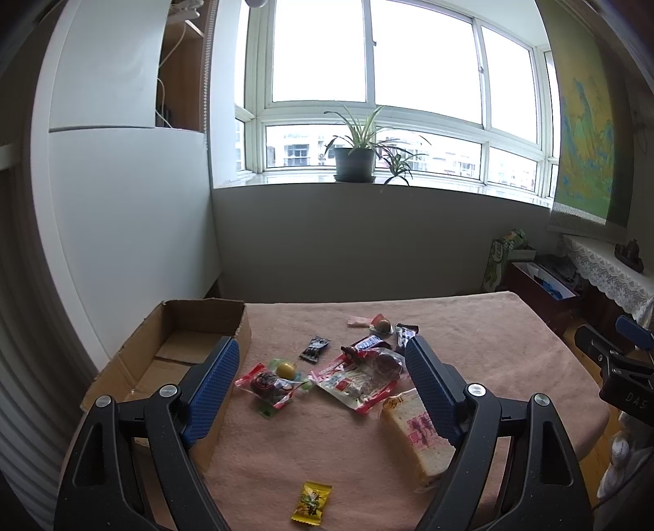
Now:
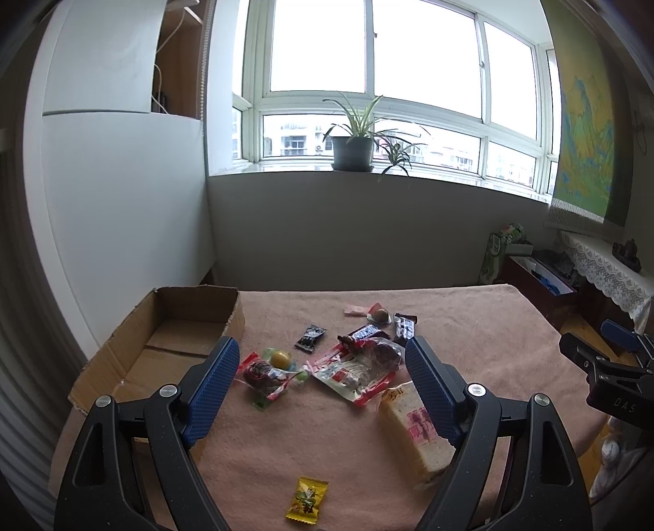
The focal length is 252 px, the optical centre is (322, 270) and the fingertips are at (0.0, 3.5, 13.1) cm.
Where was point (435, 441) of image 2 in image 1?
[434, 446]
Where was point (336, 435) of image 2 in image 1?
[340, 441]
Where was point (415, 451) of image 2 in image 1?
[415, 456]
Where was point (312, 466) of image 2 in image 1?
[317, 471]
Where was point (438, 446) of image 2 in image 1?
[437, 451]
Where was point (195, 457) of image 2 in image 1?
[203, 462]
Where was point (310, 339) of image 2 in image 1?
[314, 350]
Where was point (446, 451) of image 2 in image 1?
[446, 456]
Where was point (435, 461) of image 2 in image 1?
[434, 465]
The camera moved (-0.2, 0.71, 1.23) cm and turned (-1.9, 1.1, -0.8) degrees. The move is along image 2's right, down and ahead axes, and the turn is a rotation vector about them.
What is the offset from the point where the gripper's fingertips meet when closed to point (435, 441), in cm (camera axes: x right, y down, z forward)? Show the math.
In image 1: (434, 446)
Lens distortion: too large to triangulate
Depth by eye ≈ 17.4 cm
Right of the camera ≈ 10.4 cm
Down from the camera ≈ 15.6 cm
Offset = (right, down, depth) − fingertips = (10.4, 15.6, 17.4) − (0.0, 3.5, 13.1) = (10.4, 12.1, 4.3) cm
Between the fingers? no
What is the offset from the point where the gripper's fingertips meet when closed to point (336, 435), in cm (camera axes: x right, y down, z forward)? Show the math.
In image 1: (340, 441)
Lens distortion: too large to triangulate
Depth by eye ≈ 22.0 cm
Right of the camera ≈ 1.5 cm
Down from the camera ≈ 17.0 cm
Offset = (right, down, depth) − fingertips = (1.5, 17.0, 22.0) − (0.0, 3.5, 13.1) = (1.5, 13.5, 8.9) cm
Between the fingers? no
